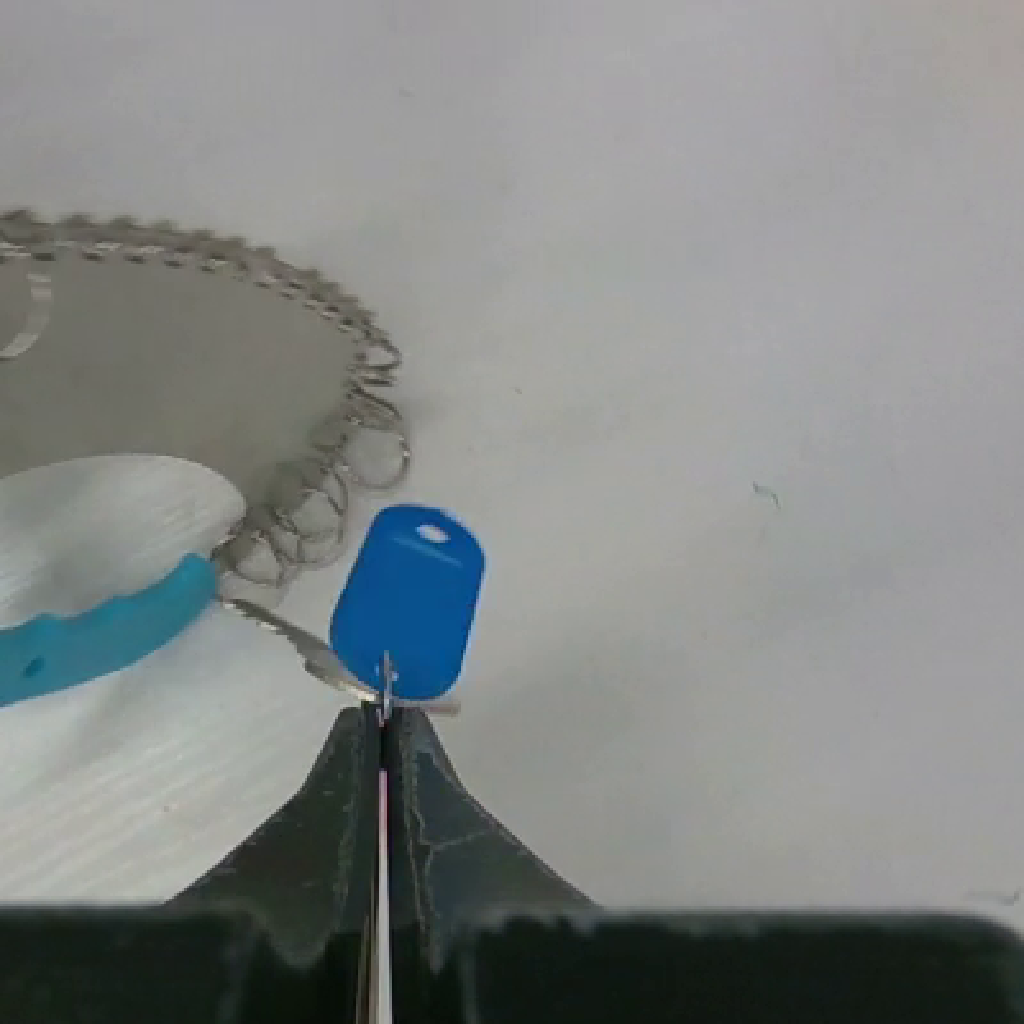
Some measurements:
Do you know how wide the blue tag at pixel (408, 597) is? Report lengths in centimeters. roughly 2.1 cm
